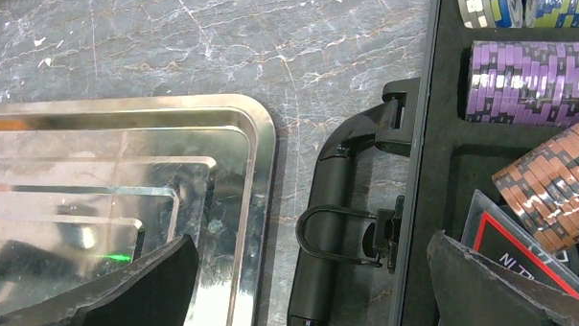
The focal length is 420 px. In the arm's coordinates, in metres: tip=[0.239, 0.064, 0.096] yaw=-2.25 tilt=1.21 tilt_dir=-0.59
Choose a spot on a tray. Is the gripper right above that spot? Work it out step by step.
Tray: at (68, 184)
Where the gripper would land: (347, 274)
Offset right in the picture ≈ -0.199 m
Offset up in the picture ≈ 0.068 m
Picture right, in the arm's axes = (cos(yaw), sin(yaw)) = (cos(-2.25), sin(-2.25)) = (-0.628, -0.778)
Picture up, in the arm's axes = (-sin(yaw), cos(yaw)) = (0.778, -0.628)
Move = offset right * picture right + offset up * picture up = -0.199 * (-0.628, -0.778) + 0.068 * (0.778, -0.628) = (0.178, 0.112) m
Target = tip + move = (0.239, 0.064) + (0.178, 0.112) = (0.417, 0.176) m
Length of the move = sqrt(0.178^2 + 0.112^2) = 0.210 m
Lined up (within 0.02 m)? 0.210 >= 0.02, so no
